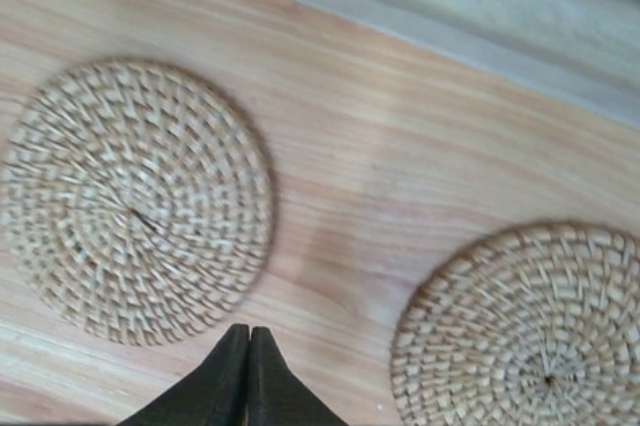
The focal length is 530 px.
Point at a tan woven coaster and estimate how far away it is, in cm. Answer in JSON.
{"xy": [135, 194], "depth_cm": 17.9}
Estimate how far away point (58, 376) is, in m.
0.209
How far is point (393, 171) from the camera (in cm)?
17.4
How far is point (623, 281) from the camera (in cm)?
17.4
